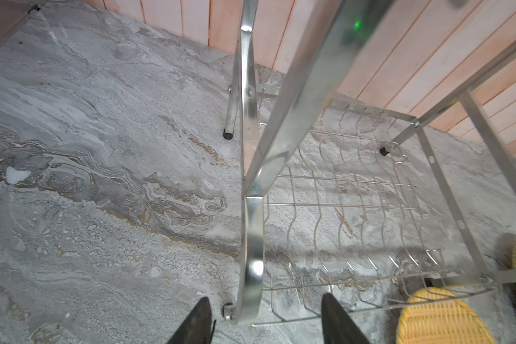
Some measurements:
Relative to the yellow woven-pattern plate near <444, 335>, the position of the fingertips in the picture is higher.
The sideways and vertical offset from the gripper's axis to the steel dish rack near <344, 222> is 13 centimetres right and 10 centimetres down.
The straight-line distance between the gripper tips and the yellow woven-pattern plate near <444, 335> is 34 centimetres.
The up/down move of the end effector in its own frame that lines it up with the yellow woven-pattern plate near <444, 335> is 21 centimetres down.
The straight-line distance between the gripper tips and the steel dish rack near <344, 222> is 26 centimetres.
